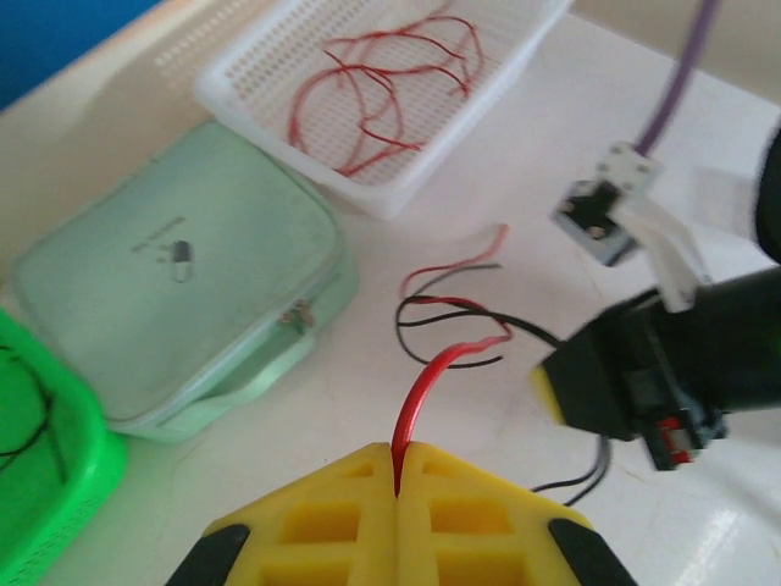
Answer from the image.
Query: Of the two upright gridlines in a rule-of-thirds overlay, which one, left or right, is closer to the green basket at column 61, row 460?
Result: left
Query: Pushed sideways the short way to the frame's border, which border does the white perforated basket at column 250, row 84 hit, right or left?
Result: left
